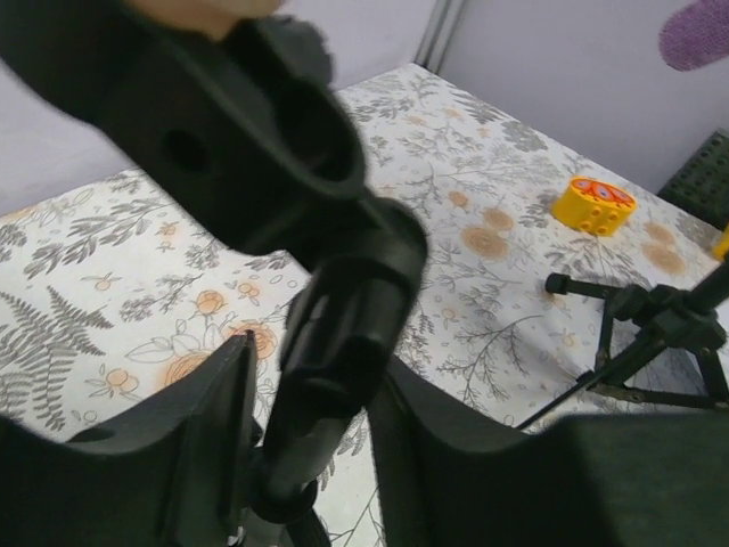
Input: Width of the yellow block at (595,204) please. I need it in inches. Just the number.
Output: 2.4
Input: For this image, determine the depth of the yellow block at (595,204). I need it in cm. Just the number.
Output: 42.7
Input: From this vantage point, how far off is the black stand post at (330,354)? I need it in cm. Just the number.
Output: 6.8
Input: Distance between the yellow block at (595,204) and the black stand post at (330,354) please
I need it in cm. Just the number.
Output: 44.1
